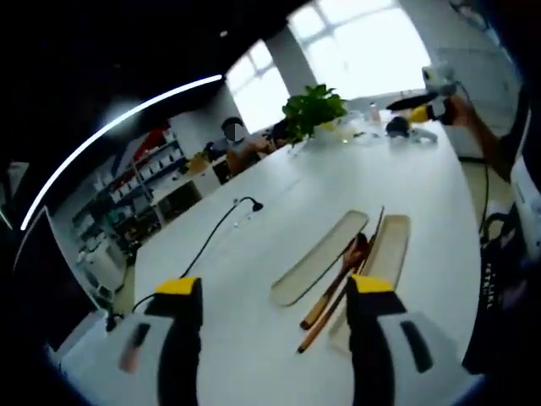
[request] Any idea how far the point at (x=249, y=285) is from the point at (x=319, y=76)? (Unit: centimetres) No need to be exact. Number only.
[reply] 274
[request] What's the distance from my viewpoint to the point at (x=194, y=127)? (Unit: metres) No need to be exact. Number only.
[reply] 4.24
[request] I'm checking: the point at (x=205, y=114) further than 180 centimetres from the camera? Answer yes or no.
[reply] Yes
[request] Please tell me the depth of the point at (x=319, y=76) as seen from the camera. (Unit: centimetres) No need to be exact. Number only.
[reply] 207
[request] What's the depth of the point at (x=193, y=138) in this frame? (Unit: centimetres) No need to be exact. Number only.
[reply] 424
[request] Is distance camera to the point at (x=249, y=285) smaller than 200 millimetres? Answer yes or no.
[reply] No
